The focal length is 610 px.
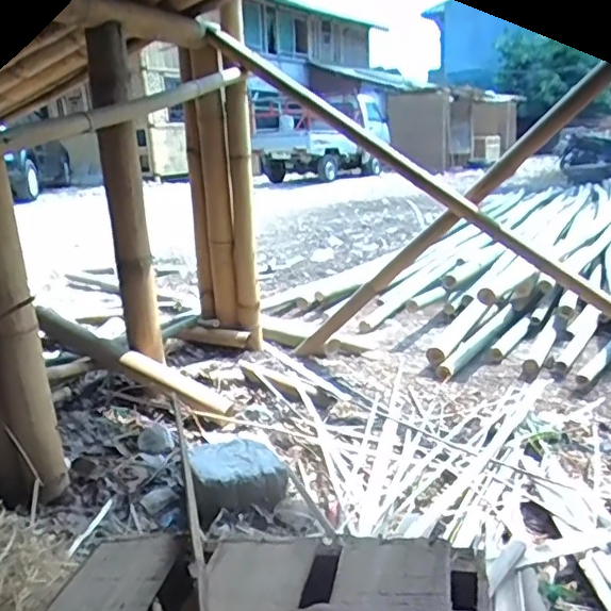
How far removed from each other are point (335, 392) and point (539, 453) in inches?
24.50

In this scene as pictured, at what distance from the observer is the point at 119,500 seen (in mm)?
1361

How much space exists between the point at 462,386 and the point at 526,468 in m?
0.657

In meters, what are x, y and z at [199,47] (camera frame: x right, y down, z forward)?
(-0.331, -0.806, 1.890)

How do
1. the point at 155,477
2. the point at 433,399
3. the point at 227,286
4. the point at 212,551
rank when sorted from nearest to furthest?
1. the point at 212,551
2. the point at 155,477
3. the point at 433,399
4. the point at 227,286

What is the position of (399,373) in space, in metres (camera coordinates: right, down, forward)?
(0.339, 0.243, 2.179)

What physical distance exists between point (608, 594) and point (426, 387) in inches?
40.97

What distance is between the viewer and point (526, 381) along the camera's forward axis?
2.200 m

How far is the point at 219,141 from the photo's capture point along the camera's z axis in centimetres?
208.3

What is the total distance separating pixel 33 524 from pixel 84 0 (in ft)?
3.810

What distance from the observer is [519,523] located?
4.505ft

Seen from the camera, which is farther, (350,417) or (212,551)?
(350,417)

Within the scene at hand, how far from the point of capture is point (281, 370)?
6.809ft

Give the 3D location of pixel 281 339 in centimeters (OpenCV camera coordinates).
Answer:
(-9.4, 13.2, 237.9)

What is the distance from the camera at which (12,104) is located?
205.2 cm

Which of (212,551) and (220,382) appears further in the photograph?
(220,382)

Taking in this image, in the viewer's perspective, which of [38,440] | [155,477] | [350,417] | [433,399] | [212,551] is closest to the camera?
[212,551]

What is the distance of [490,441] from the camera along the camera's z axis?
5.539 ft

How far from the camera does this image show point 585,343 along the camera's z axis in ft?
8.681

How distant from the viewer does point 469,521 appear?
1271 millimetres

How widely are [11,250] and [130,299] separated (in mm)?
612

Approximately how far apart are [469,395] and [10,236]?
1516 mm

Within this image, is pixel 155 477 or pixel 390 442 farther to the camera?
pixel 390 442
